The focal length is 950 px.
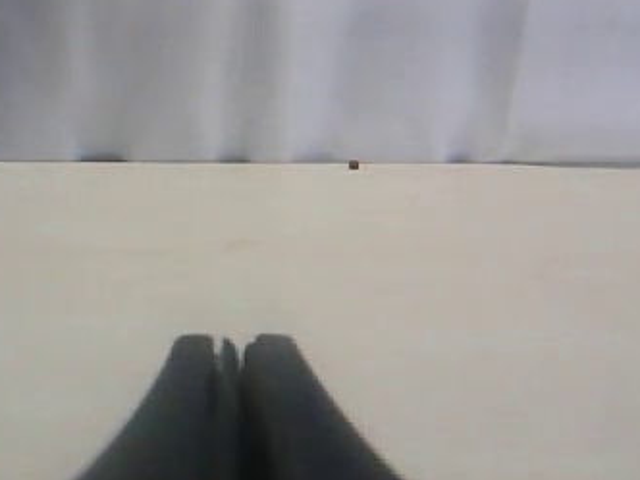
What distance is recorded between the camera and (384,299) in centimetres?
53.5

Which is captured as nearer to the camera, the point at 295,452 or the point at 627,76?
the point at 295,452

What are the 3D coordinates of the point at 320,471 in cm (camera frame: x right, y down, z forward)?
(0.0, 2.0, 8.4)

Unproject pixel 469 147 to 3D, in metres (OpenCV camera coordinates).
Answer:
(0.108, -0.068, 0.697)

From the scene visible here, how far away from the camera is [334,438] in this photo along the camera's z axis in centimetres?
9.1

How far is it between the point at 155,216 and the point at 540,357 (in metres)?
0.259

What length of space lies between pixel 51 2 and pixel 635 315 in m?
0.413

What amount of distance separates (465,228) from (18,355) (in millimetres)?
289

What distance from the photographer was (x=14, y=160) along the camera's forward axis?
681mm

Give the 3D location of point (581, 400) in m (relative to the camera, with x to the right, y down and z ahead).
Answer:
(0.123, 0.075, 0.466)

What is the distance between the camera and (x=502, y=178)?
26.87 inches

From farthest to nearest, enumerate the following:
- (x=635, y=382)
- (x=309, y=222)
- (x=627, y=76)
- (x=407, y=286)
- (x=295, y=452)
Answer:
1. (x=627, y=76)
2. (x=309, y=222)
3. (x=407, y=286)
4. (x=635, y=382)
5. (x=295, y=452)

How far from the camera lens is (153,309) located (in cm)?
51.9

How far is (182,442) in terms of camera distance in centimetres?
8.8

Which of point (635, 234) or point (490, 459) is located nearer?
point (490, 459)

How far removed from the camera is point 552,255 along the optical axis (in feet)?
1.929

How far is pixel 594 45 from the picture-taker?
66.5 centimetres

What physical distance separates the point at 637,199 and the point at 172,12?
33.7 cm

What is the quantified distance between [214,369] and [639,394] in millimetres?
406

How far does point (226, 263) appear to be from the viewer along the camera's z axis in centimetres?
56.5

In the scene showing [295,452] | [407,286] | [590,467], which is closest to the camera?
[295,452]

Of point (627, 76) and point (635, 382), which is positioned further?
point (627, 76)

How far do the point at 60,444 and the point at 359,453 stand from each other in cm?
36.1
